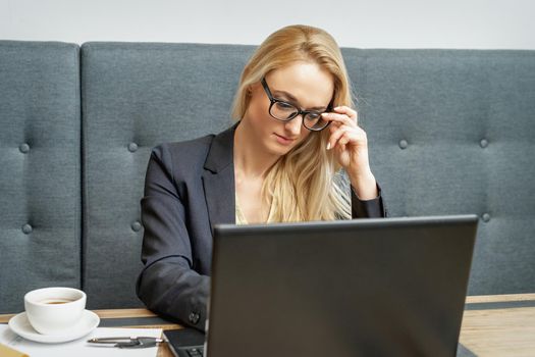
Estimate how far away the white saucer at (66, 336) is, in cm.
221.1
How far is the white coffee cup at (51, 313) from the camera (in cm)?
218.0
